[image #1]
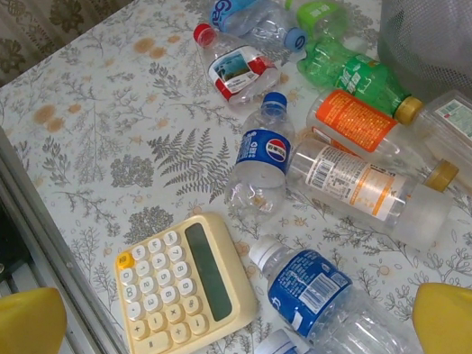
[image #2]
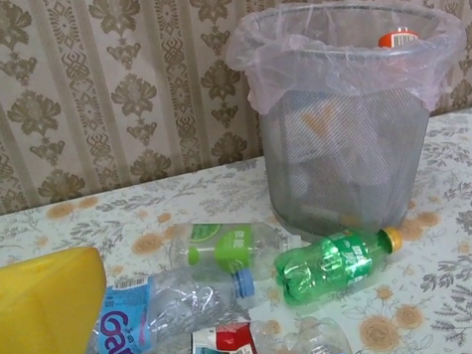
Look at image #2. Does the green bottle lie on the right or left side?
right
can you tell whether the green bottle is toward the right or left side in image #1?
right
